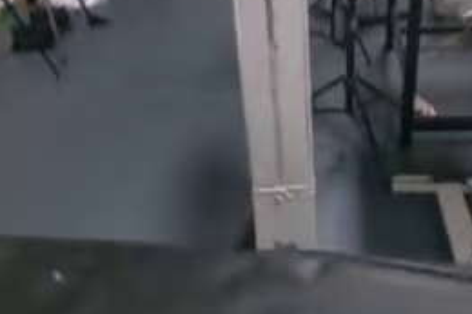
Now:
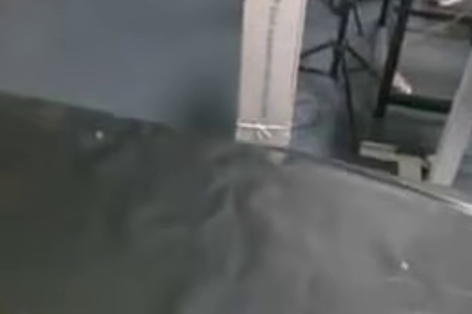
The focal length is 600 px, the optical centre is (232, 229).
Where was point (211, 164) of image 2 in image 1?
[215, 296]
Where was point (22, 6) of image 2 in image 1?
[22, 98]
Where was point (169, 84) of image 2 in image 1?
[179, 150]
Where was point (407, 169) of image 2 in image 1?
[448, 199]
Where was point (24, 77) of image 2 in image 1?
[30, 169]
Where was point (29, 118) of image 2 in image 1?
out of view
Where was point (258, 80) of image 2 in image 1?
[269, 139]
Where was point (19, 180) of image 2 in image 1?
out of view
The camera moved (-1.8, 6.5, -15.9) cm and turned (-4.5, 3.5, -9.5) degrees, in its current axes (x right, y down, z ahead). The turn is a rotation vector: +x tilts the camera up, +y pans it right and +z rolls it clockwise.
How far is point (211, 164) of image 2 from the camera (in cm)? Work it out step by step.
In image 1: (215, 296)
Lens distortion: small
With the camera's turn undone = (215, 296) rotated by (4.5, -3.5, 9.5) degrees = (172, 242)
Disparity in y = 242 - 164 = 78 px
Pixels from centre = 242 - 229 = 13 px
Depth = (focal length * move down - pixels from centre * move ahead) / disparity = (600 * 6.5 - 13 * (-15.9)) / 78 = (3900 - (-206.7)) / 78 = 4106.7 / 78 = 52.6 cm
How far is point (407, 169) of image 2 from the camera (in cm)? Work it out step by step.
In image 1: (448, 199)
Lens distortion: small
With the camera's turn undone = (448, 199) rotated by (4.5, -3.5, 9.5) degrees = (414, 185)
Disparity in y = 185 - 169 = 16 px
Pixels from centre = 185 - 229 = -44 px
Depth = (focal length * move down - pixels from centre * move ahead) / disparity = (600 * 6.5 - (-44) * (-15.9)) / 16 = (3900 - 699.6) / 16 = 3200.4 / 16 = 200.0 cm
